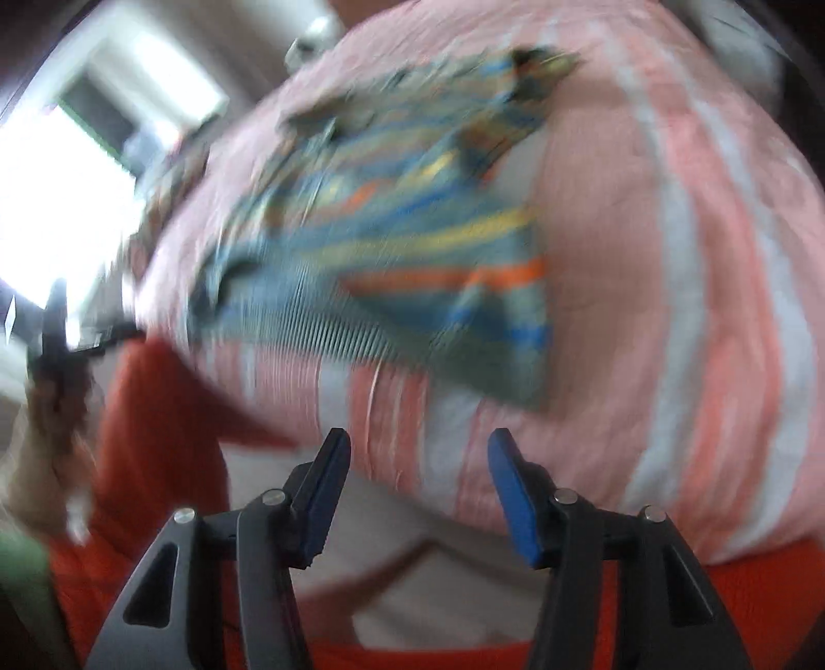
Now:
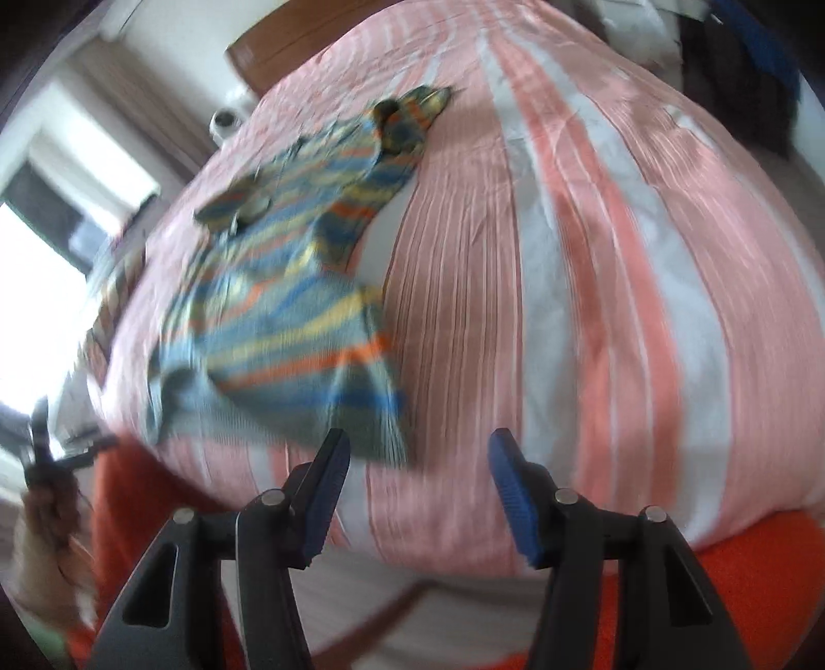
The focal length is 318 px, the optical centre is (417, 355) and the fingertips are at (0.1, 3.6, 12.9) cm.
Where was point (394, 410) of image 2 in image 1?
[536, 345]
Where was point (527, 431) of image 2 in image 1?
[659, 399]
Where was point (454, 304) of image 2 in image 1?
[602, 254]
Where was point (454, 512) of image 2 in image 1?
[571, 469]
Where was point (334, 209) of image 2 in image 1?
[467, 131]
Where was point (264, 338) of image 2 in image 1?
[369, 243]
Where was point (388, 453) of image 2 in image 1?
[517, 390]
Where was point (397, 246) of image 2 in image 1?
[539, 182]
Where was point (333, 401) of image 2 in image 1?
[456, 324]
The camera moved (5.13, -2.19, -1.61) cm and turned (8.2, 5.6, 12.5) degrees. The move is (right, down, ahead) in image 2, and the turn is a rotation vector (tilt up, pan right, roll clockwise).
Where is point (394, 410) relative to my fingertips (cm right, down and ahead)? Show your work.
Same point in image 1: (536, 345)
Lens distortion: small
Without the rotation = (536, 345) rotated by (-8.2, -5.6, -12.5) degrees = (502, 368)
Shift in x = 502 - 394 = 108 px
Pixels from centre = 502 - 417 = 85 px
Depth = (focal length * move right - pixels from centre * move ahead) / shift = (318 * 5.13 - 85 * (-1.61)) / 108 = (1631.34 - (-136.85)) / 108 = 1768.19 / 108 = 16.4 cm
Right of the camera = (x - centre x) * depth / focal length = (394 - 417) * 16.4 / 318 = -1.2 cm
Down from the camera = (y - centre y) * depth / focal length = (410 - 355) * 16.4 / 318 = 2.8 cm
Offset = (right, down, depth) - fingertips = (-1.2, 2.8, 16.4) - (0.1, 3.6, 12.9) = (-1.3, -0.8, 3.5) cm
Between the fingers? no
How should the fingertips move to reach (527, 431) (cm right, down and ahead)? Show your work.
Same point in image 1: (659, 399)
Lens distortion: too large to triangulate
Depth ≈ 13.7 cm
Right of the camera ≈ 5.0 cm
Down from the camera ≈ 3.5 cm
Offset = (right, down, depth) - fingertips = (5.0, 3.5, 13.7) - (0.1, 3.6, 12.9) = (4.9, -0.1, 0.8) cm
Between the fingers? maybe
